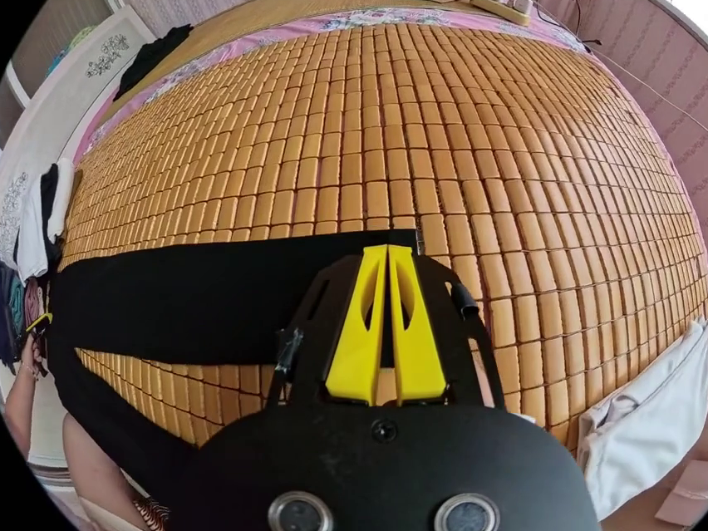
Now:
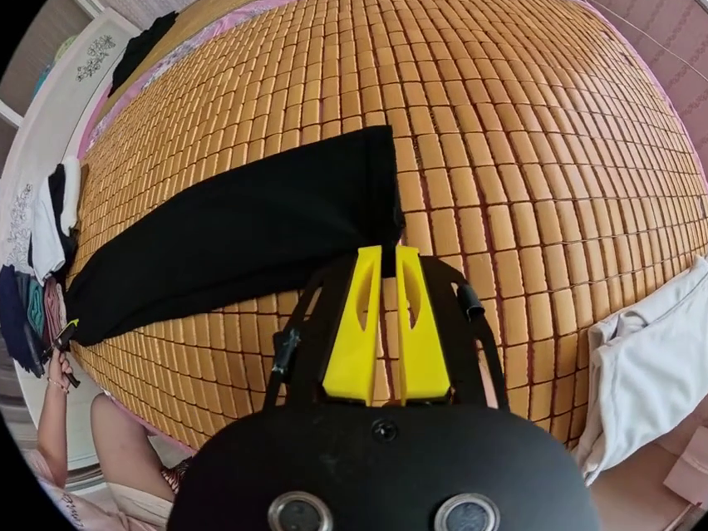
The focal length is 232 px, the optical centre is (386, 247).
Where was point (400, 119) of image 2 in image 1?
[404, 192]
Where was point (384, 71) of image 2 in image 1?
[390, 133]
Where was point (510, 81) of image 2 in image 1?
[521, 152]
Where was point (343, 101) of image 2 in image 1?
[344, 164]
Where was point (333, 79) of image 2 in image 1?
[335, 135]
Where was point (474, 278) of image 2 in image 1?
hidden
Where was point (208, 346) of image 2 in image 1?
[187, 410]
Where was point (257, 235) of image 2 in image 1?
[241, 310]
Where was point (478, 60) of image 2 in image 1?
[489, 126]
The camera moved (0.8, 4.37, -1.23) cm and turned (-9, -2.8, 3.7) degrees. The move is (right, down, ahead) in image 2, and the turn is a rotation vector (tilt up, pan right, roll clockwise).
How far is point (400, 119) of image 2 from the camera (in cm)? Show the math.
Match in image 1: (404, 192)
Lens distortion: too large to triangulate
Estimated depth ≈ 20.7 cm
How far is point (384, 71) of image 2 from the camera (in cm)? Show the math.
Match in image 1: (390, 133)
Lens distortion: too large to triangulate
Estimated depth ≈ 22.3 cm
